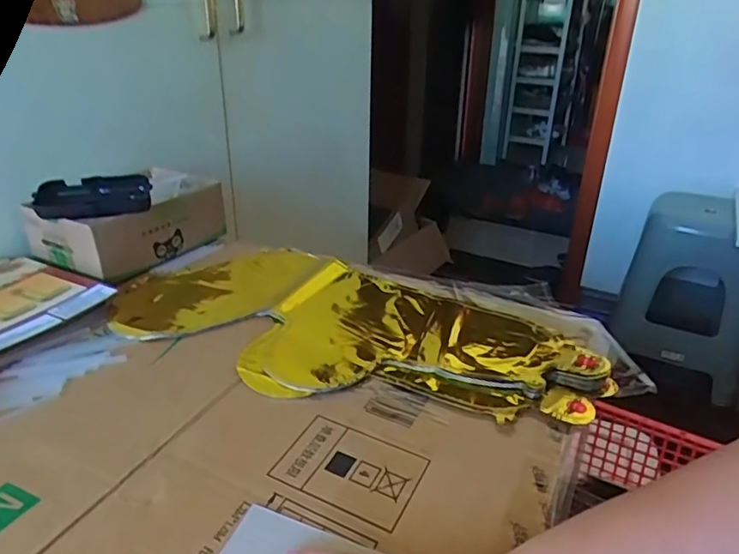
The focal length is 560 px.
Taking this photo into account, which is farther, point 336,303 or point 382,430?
point 336,303

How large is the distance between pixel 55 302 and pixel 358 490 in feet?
1.19

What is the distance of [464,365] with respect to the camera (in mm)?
478

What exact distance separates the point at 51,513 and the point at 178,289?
29.5 cm

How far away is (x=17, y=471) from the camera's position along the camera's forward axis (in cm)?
36.2

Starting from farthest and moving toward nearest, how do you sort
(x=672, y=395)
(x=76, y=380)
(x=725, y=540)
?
(x=672, y=395)
(x=76, y=380)
(x=725, y=540)

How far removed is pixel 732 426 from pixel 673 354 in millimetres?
332

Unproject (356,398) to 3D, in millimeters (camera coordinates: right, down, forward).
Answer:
(-10, 95, 437)

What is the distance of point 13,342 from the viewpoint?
0.48 meters

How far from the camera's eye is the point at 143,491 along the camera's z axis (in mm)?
351

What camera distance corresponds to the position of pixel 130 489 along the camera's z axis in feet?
1.16

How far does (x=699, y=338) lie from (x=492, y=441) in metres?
1.67

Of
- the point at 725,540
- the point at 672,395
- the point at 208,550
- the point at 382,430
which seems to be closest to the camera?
the point at 725,540

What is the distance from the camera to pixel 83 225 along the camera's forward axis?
56.8 cm

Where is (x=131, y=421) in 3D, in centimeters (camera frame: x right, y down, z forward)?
(-17.4, 10.6, 41.0)

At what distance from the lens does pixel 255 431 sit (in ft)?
1.32

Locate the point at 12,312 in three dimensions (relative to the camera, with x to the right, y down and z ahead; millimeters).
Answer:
(-331, 33, 521)

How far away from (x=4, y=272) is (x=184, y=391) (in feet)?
0.98

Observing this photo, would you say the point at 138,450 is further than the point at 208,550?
Yes

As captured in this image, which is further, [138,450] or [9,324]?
[9,324]

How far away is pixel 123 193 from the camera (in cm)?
61.7

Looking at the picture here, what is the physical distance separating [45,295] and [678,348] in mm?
1811

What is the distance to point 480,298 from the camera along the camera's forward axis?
595mm
